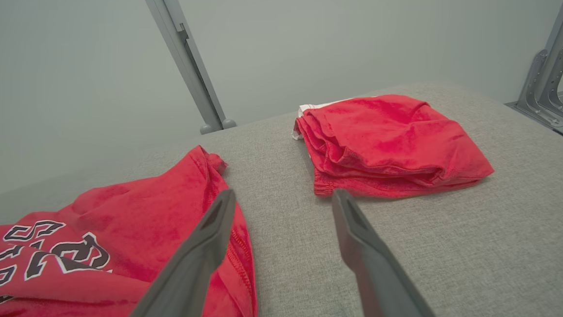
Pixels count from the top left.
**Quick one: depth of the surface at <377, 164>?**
20.1 cm

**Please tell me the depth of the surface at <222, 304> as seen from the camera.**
15.3 cm

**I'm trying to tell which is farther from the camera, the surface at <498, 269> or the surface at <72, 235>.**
The surface at <72, 235>

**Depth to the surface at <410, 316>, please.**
5.3 cm

